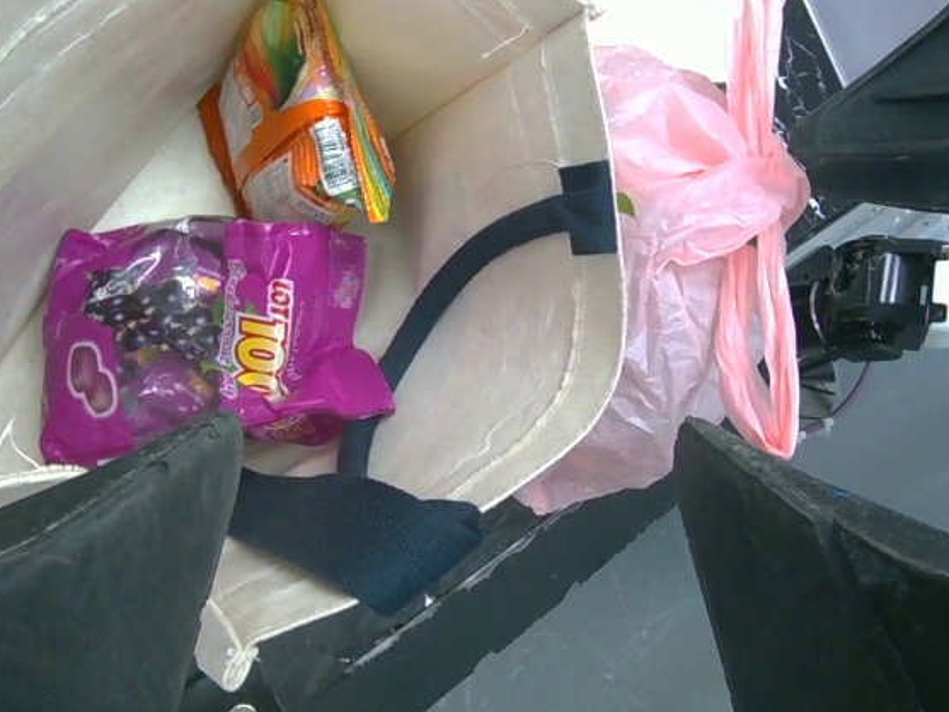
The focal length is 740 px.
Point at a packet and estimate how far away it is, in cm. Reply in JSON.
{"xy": [200, 319], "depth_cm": 37.5}
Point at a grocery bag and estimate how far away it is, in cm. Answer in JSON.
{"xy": [34, 140], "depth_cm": 26.9}
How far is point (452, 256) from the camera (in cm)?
37.4
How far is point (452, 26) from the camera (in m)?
0.322
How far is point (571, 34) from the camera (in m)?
0.286
